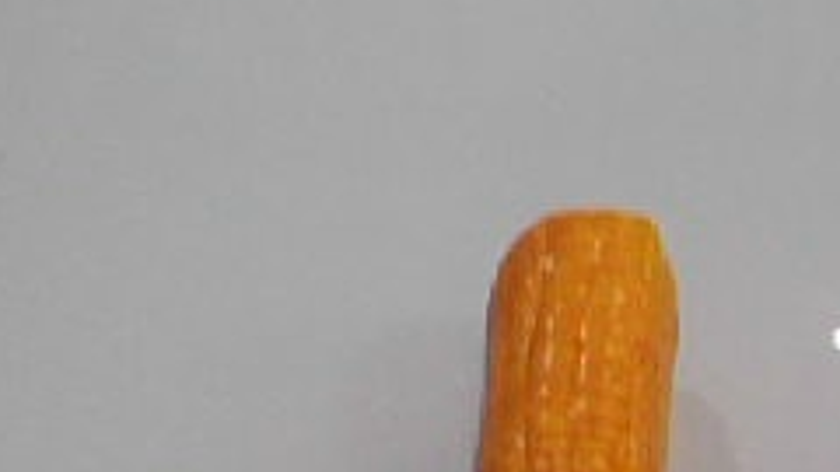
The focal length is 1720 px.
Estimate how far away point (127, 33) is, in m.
0.617
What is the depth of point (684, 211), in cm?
49.2
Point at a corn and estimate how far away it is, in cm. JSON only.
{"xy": [586, 326], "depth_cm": 36.7}
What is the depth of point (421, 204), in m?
0.503
